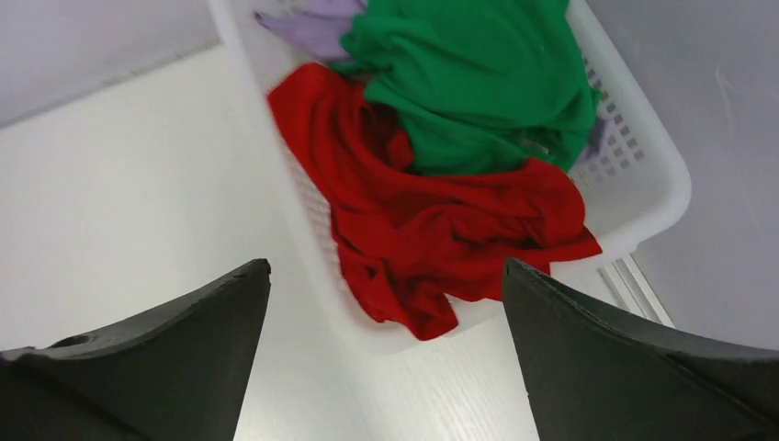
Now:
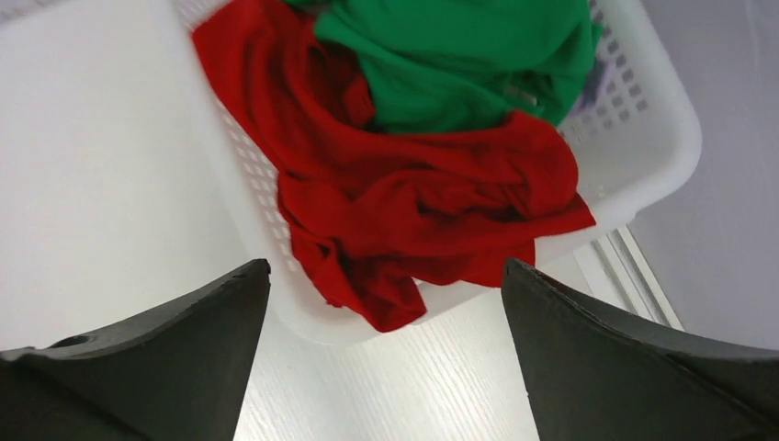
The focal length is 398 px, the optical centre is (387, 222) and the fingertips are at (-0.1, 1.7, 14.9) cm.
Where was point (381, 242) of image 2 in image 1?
[421, 262]
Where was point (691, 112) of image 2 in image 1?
[679, 159]
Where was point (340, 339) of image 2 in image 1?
[383, 347]
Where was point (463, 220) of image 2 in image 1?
[489, 247]
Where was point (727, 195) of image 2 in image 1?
[719, 230]
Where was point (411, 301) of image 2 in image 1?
[446, 313]
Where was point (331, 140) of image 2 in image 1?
[377, 180]
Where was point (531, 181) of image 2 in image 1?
[545, 215]
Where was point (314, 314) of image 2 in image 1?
[362, 326]
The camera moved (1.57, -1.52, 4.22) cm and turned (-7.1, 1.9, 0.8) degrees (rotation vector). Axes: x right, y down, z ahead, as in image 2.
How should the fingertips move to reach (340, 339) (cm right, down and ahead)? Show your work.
Same point in image 1: (383, 347)
Lens distortion: small
Without the rotation = (383, 347) rotated by (7.1, -1.9, -0.8) degrees = (371, 295)
Parallax in y = 295 − 339 = -44 px
Pixels from centre = 295 − 222 = 73 px
Depth = (focal length × move down − pixels from centre × move ahead) / parallax = (398 × (-1.52) − 73 × 4.22) / (-44) = (-604.96 − 308.06) / (-44) = -913.02 / (-44) = 20.8 cm
Right of the camera = (x − centre x) × depth / focal length = (340 − 387) × 20.8 / 398 = -2.5 cm
Down from the camera = (y − centre y) × depth / focal length = (339 − 222) × 20.8 / 398 = 6.1 cm
Offset = (right, down, depth) − fingertips = (-2.5, 6.1, 20.8) − (-0.1, 1.7, 14.9) = (-2.4, 4.4, 5.9) cm
Between the fingers? no
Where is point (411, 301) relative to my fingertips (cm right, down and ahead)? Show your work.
Same point in image 1: (446, 313)
Lens distortion: small
Without the rotation = (446, 313) rotated by (7.1, -1.9, -0.8) degrees = (432, 261)
Parallax in y = 261 − 301 = -40 px
Pixels from centre = 261 − 222 = 39 px
Depth = (focal length × move down − pixels from centre × move ahead) / parallax = (398 × (-1.52) − 39 × 4.22) / (-40) = (-604.96 − 164.58) / (-40) = -769.54 / (-40) = 19.2 cm
Right of the camera = (x − centre x) × depth / focal length = (411 − 387) × 19.2 / 398 = 1.2 cm
Down from the camera = (y − centre y) × depth / focal length = (301 − 222) × 19.2 / 398 = 3.8 cm
Offset = (right, down, depth) − fingertips = (1.2, 3.8, 19.2) − (-0.1, 1.7, 14.9) = (1.3, 2.1, 4.3) cm
Between the fingers? no
